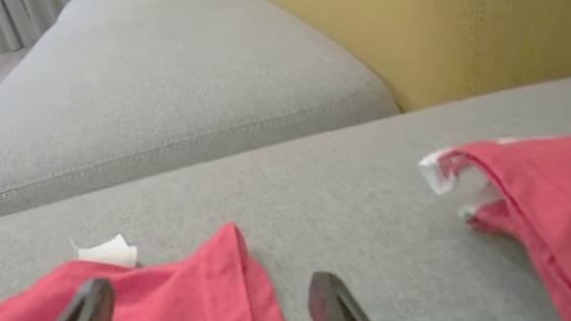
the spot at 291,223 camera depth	24.5 cm
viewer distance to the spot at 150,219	27.3 cm
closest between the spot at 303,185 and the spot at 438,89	the spot at 303,185
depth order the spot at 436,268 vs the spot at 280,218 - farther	the spot at 280,218
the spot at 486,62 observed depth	49.7 cm
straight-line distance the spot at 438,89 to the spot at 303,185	30.3 cm
